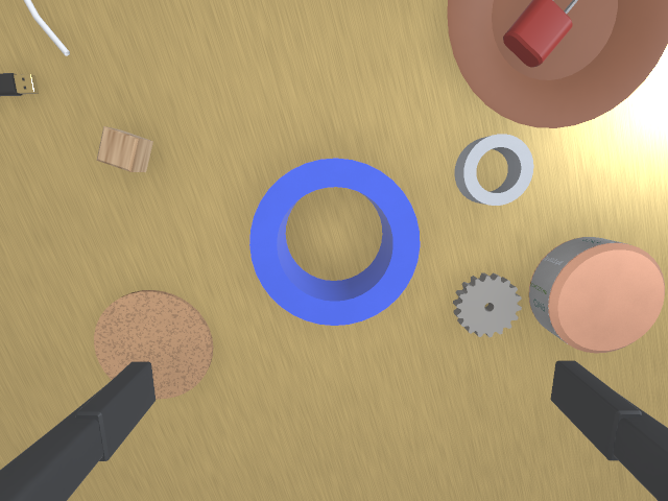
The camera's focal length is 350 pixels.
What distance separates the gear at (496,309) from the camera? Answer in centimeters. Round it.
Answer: 28 cm
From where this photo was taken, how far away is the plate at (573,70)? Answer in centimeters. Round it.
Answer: 25 cm
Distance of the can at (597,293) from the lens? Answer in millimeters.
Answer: 255 mm
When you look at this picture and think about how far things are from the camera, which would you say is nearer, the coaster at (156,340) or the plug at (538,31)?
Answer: the plug
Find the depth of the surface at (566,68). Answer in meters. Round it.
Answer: 0.25 m
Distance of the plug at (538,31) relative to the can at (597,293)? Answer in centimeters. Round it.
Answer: 18 cm
